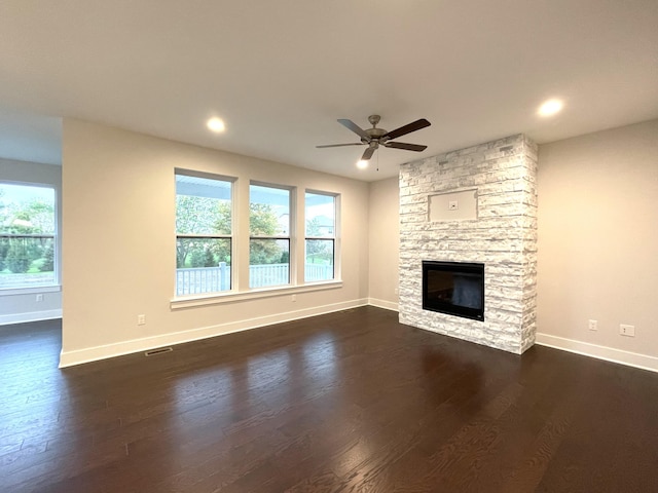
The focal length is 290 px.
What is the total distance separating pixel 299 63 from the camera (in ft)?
7.27

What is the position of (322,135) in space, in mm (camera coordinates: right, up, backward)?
(-83, 1392, -3641)

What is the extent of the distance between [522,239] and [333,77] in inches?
117

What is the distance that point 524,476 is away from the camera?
172 cm

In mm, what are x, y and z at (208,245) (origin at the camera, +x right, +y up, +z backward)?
(-1826, 8, -4410)

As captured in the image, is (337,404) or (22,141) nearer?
(337,404)

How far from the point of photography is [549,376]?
3.02 meters

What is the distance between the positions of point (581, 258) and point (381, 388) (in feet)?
9.97

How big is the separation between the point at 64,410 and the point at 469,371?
148 inches

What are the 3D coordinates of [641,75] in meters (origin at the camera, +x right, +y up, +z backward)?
(2.50, 1.37, -2.33)

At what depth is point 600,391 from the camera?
2709mm

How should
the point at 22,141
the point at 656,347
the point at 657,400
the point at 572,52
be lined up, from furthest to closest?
the point at 22,141
the point at 656,347
the point at 657,400
the point at 572,52

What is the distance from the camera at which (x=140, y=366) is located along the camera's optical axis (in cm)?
323

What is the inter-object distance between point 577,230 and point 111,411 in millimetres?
5280

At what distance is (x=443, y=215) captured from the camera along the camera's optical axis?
444 cm

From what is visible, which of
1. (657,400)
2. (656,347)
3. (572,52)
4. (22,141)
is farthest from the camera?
(22,141)

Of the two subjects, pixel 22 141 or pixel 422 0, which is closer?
pixel 422 0

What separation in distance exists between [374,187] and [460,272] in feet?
9.21

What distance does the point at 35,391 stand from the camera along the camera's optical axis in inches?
104

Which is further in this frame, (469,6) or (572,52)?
(572,52)

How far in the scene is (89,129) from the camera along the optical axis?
11.0 ft

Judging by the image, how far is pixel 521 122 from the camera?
3252 mm

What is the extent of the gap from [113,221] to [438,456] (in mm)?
4040
